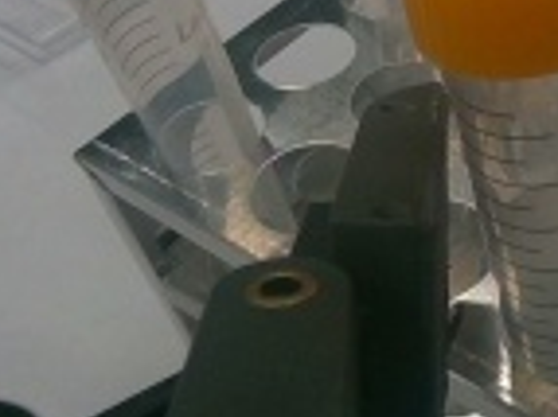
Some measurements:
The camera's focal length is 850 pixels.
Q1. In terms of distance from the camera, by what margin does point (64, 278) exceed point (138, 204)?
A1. Behind point (138, 204), at a greater camera distance, sits point (64, 278), by 3.5 inches.

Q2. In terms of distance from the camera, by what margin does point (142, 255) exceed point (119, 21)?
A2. Behind point (119, 21), at a greater camera distance, sits point (142, 255), by 1.9 inches.

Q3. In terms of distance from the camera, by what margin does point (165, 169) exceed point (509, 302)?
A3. Behind point (509, 302), at a greater camera distance, sits point (165, 169), by 1.9 inches.

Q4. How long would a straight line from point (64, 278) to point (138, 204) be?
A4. A string stretched from point (64, 278) to point (138, 204) would measure 3.7 inches.

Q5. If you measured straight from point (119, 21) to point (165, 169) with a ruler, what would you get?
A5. The distance separating point (119, 21) and point (165, 169) is roughly 1.3 inches.

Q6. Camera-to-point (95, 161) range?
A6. The camera sees point (95, 161) at a depth of 5.9 inches.

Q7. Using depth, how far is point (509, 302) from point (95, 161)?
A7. The distance from point (509, 302) to point (95, 161) is 3.1 inches.

